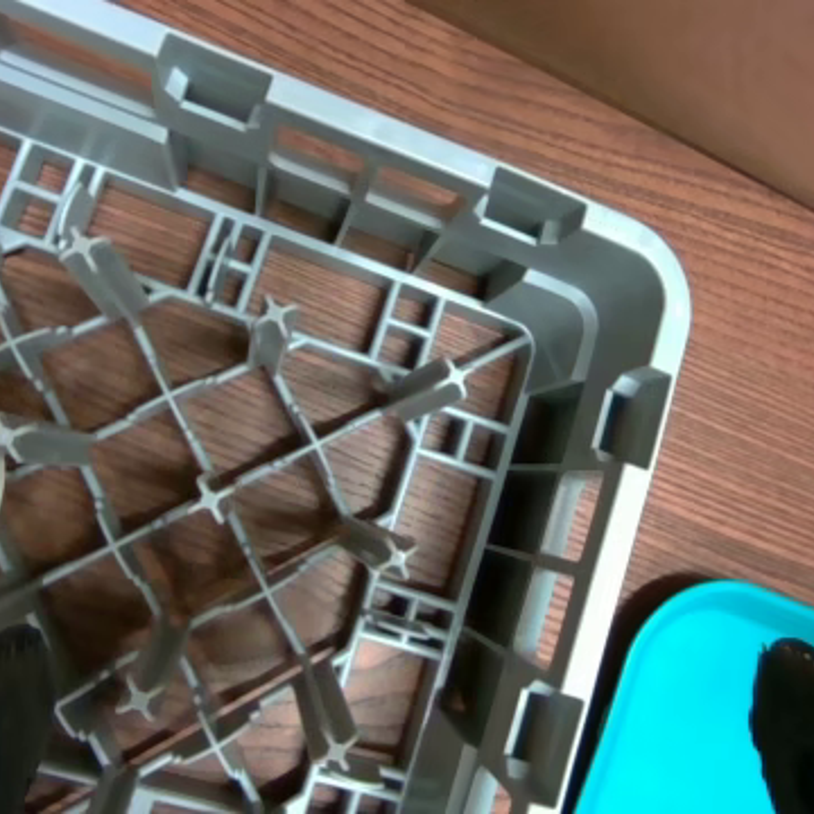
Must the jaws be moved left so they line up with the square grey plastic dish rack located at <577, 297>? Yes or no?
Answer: No
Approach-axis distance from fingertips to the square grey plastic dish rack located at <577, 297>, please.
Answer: Around 6.9 inches
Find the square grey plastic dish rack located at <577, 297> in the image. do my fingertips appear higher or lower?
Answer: Lower
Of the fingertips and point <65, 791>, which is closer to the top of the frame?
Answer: The fingertips
